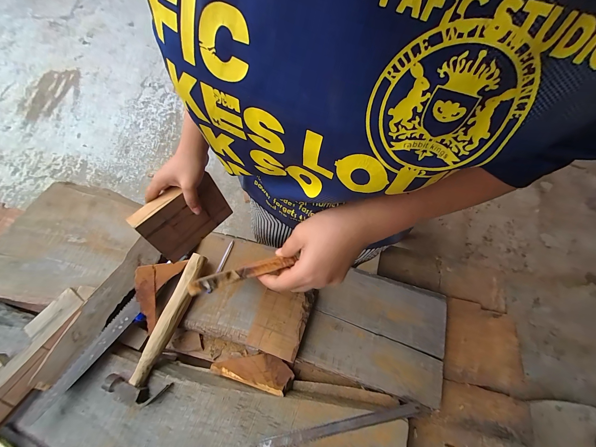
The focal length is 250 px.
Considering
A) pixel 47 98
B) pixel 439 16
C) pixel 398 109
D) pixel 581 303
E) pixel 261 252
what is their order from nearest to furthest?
1. pixel 439 16
2. pixel 398 109
3. pixel 261 252
4. pixel 581 303
5. pixel 47 98

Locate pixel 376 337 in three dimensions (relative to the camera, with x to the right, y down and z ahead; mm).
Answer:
(165, 240, 531)

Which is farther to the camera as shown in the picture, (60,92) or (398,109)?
(60,92)

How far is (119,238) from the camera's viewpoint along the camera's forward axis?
654 millimetres

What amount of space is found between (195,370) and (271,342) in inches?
7.10

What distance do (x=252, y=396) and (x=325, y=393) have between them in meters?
0.14

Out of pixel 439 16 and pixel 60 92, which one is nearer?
pixel 439 16

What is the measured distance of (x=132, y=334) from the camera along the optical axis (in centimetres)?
54.6

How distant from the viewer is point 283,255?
0.31 metres

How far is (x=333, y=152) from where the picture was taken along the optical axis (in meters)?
0.18

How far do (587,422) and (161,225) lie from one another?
5.556ft

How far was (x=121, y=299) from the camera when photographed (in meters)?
0.55

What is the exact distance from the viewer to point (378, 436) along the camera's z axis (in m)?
0.44

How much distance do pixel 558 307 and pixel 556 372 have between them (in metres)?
0.33

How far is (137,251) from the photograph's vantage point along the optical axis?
22.45 inches

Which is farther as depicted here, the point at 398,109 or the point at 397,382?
the point at 397,382

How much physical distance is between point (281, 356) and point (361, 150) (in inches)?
17.39

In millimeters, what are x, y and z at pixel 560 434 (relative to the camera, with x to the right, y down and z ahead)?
(1003, 807, 962)

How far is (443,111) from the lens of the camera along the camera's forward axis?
14.0 cm

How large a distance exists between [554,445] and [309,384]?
115.3 cm

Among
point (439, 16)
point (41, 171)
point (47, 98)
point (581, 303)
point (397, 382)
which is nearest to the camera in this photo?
point (439, 16)

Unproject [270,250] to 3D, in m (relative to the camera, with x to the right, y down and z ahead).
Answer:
(-0.068, 0.066, 0.621)

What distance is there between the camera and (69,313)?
535 mm
